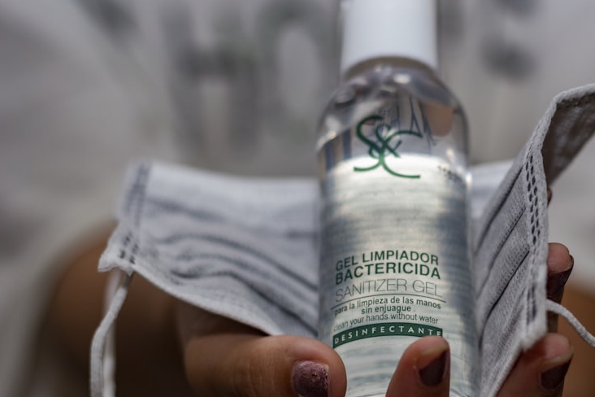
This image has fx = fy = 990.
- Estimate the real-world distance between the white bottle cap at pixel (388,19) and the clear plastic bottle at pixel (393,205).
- Straight line: 5.7 cm.
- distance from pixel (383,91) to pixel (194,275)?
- Around 6.9 cm.
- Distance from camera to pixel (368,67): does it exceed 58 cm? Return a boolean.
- False
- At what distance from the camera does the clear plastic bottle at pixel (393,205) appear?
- Close to 24.1 cm.
